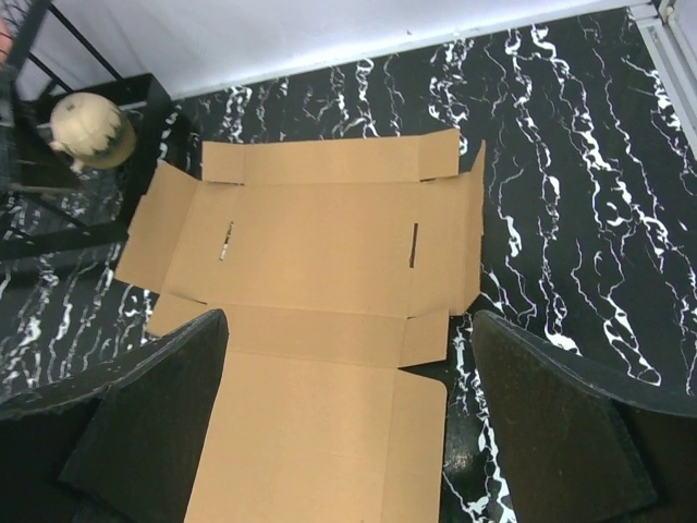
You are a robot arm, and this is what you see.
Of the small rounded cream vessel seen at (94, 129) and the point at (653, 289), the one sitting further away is the small rounded cream vessel seen at (94, 129).
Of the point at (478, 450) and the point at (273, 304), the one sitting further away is the point at (273, 304).
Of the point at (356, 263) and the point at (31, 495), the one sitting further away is the point at (356, 263).
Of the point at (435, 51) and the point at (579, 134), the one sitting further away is the point at (435, 51).
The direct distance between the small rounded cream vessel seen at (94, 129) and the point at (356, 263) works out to 17.0 inches.
